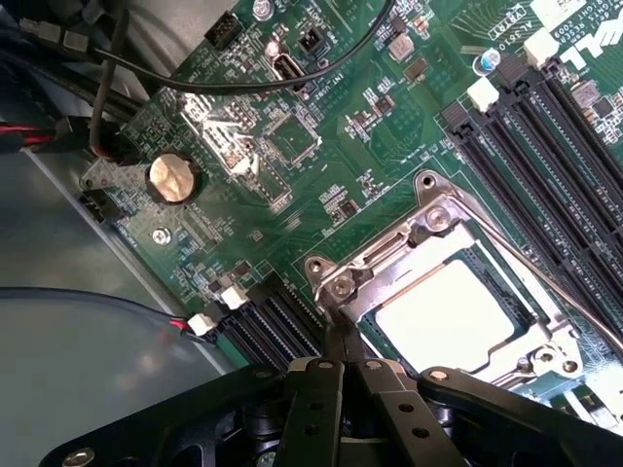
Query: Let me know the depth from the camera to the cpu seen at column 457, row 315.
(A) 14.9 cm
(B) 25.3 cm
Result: (A)
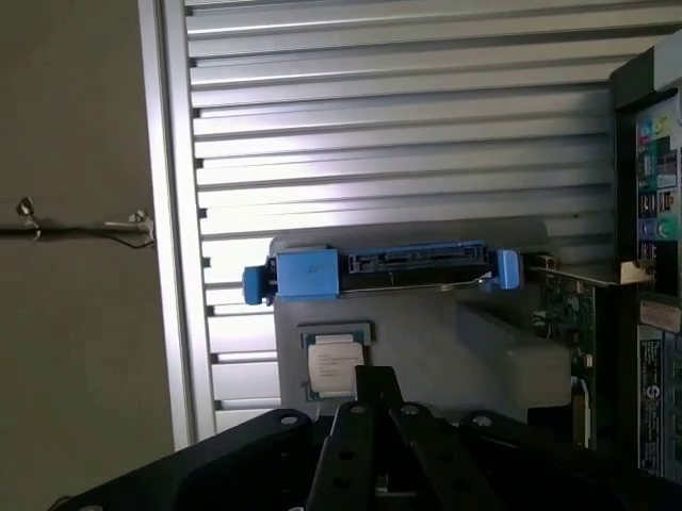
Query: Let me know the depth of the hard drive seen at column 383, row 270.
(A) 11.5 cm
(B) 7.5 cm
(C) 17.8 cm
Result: (C)
